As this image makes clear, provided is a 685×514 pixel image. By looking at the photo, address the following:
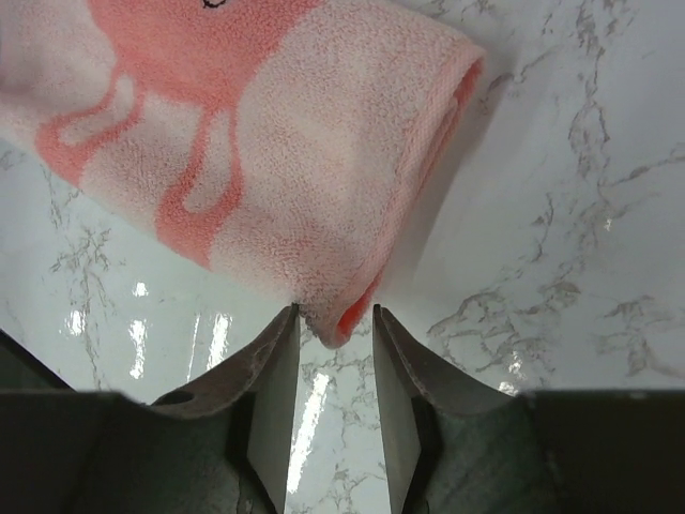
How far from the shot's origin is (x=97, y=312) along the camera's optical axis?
285 millimetres

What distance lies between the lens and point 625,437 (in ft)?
0.105

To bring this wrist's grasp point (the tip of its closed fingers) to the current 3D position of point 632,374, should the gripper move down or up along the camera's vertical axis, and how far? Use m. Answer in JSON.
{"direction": "down", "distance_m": 0.019}

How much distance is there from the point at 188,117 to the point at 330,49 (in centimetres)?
7.5

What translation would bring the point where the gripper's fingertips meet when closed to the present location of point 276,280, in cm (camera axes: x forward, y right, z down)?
(0.8, -2.2, -1.3)

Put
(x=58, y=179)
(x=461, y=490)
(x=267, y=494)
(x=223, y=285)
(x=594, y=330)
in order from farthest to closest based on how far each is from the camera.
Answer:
(x=58, y=179) → (x=223, y=285) → (x=594, y=330) → (x=267, y=494) → (x=461, y=490)

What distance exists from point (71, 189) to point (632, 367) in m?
0.312

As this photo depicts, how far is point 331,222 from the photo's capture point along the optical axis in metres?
0.155

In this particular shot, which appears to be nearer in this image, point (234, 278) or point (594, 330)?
point (594, 330)

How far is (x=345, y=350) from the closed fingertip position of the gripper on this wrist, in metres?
0.053

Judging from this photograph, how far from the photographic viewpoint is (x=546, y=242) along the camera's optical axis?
146mm

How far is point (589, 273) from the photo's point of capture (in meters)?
0.142

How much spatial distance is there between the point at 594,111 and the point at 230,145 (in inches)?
5.23

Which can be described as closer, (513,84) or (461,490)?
(461,490)

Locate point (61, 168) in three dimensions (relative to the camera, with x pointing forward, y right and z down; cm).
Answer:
(19.7, -13.3, -4.3)

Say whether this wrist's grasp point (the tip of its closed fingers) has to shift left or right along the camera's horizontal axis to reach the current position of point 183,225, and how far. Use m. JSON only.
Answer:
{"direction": "left", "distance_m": 0.064}

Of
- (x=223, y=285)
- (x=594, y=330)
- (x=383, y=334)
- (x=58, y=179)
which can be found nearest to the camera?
(x=383, y=334)

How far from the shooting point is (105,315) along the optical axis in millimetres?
282

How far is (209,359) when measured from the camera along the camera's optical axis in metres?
0.242

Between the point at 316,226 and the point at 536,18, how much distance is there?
0.100 m

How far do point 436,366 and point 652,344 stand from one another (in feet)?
0.313

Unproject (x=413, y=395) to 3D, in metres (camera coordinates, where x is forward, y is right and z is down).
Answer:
(0.075, 0.013, 0.025)

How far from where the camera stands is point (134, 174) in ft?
0.611

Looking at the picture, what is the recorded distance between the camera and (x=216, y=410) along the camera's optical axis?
0.060 m

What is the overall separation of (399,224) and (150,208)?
11.1 centimetres

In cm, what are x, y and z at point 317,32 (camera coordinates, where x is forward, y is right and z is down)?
(14.3, -0.8, -7.8)

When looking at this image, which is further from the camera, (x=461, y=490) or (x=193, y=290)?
(x=193, y=290)
